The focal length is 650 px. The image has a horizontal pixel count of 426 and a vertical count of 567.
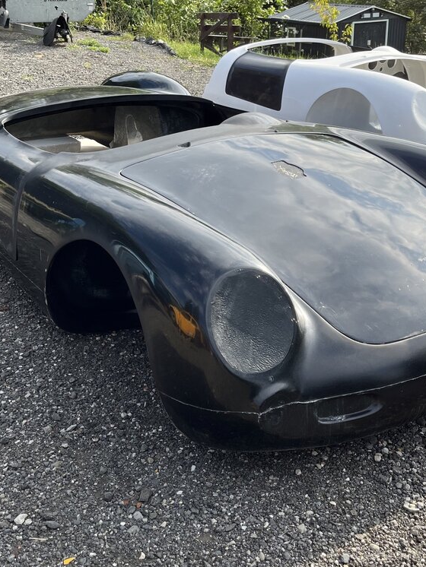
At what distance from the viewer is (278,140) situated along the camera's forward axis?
2.74 meters

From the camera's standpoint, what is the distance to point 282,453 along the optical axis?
2.11m

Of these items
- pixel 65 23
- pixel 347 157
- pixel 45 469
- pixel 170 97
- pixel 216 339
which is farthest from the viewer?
pixel 65 23

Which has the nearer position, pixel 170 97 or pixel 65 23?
pixel 170 97

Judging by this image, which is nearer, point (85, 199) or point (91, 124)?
point (85, 199)

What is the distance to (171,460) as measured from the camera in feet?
6.87

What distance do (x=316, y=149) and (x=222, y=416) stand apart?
54.4 inches

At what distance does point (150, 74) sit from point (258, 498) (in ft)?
10.8

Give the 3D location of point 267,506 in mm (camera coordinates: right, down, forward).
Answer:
(157, 635, 1916)

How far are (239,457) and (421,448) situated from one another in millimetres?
585

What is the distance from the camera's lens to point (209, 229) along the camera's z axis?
203 cm

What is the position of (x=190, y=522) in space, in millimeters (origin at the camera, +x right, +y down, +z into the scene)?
(-60, 660, 1874)

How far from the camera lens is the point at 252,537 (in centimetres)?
182

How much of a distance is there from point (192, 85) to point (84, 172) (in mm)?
6606

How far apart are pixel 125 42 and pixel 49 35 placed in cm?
187

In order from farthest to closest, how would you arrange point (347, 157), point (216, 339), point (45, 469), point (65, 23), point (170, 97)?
point (65, 23)
point (170, 97)
point (347, 157)
point (45, 469)
point (216, 339)

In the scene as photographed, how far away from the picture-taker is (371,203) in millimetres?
2385

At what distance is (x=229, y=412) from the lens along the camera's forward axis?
1757mm

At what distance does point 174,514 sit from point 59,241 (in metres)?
1.00

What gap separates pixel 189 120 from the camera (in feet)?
12.0

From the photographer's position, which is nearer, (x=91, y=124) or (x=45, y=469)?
(x=45, y=469)

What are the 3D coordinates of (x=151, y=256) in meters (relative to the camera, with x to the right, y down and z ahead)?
(-0.18, -0.08, 1.92)

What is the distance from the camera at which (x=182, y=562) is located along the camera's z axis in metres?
1.76
